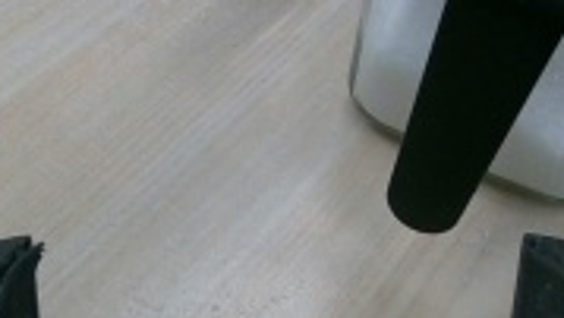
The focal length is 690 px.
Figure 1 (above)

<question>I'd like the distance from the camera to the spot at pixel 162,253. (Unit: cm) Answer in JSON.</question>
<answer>{"estimate_cm": 15.4}</answer>
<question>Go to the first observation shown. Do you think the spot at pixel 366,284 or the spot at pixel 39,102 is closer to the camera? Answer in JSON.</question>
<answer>{"estimate": "spot at pixel 366,284"}</answer>
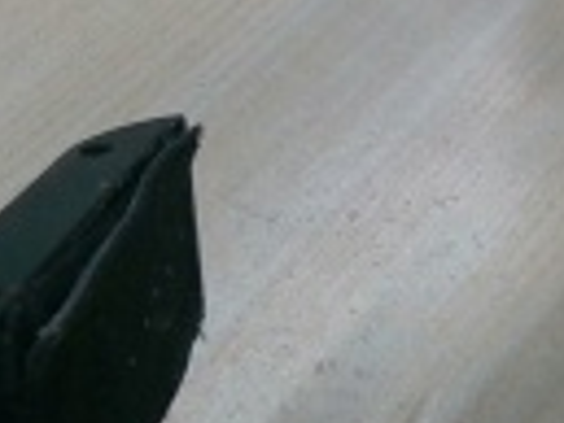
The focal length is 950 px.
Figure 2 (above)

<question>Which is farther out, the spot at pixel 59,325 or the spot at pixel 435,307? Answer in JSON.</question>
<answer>{"estimate": "spot at pixel 435,307"}</answer>
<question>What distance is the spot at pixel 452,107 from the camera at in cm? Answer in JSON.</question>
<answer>{"estimate_cm": 15.3}</answer>
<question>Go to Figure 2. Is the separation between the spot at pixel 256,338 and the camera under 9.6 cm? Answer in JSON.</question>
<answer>{"estimate": false}</answer>
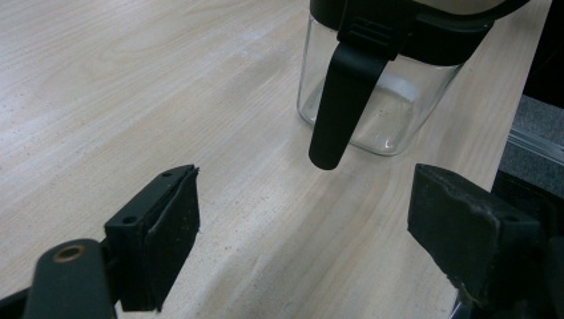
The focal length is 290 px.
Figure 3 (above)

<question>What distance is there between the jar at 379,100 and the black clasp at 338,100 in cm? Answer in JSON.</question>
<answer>{"estimate_cm": 3.6}</answer>
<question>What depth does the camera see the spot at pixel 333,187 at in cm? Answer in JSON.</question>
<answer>{"estimate_cm": 15.7}</answer>
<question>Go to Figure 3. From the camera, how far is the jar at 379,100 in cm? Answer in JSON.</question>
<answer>{"estimate_cm": 13.9}</answer>
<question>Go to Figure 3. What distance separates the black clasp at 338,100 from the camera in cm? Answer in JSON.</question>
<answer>{"estimate_cm": 11.4}</answer>
